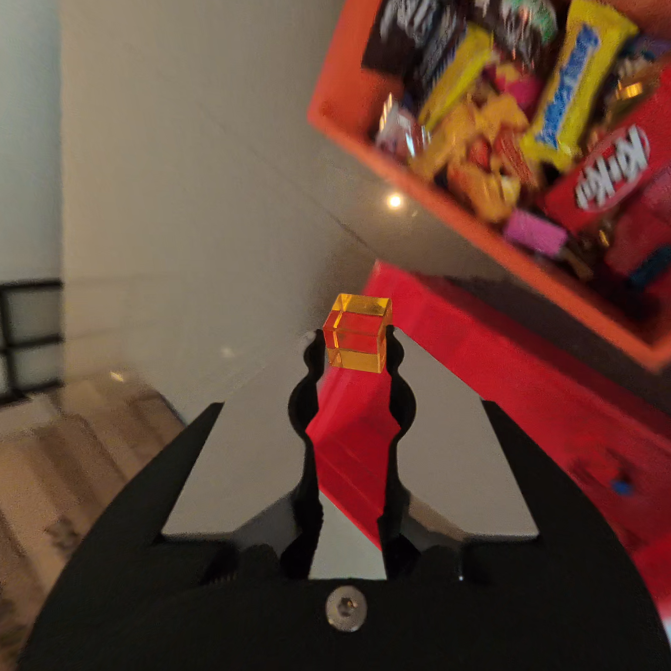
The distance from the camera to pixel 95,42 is fifty-five centimetres.
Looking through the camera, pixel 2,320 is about two hundred twenty-one centimetres away.
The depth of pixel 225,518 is seven centimetres.
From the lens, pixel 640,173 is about seventeen centimetres away.
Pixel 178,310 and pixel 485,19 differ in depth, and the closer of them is pixel 485,19.
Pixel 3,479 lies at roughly forty-eight centimetres from the camera.
